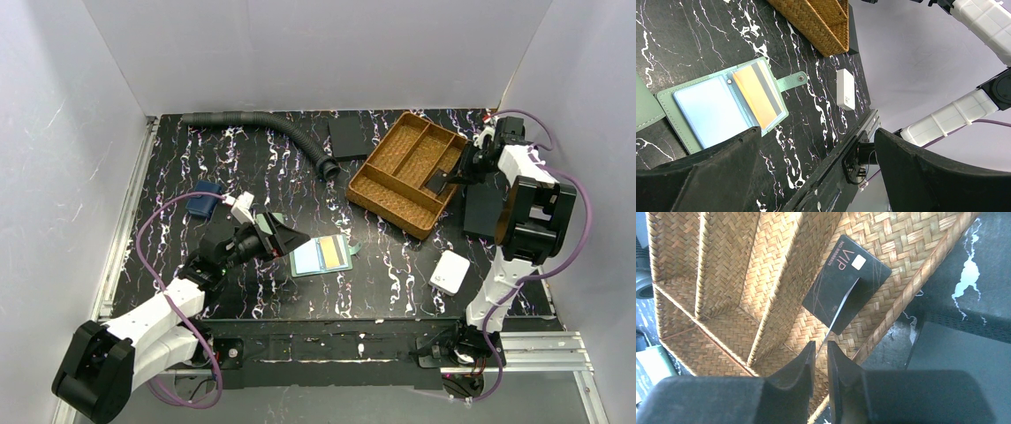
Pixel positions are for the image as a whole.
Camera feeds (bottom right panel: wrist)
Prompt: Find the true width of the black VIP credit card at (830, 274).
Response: Somewhere near 53 mm.

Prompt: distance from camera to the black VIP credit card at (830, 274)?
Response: Somewhere near 182 mm.

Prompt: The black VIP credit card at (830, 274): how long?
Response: It's about 84 mm long.

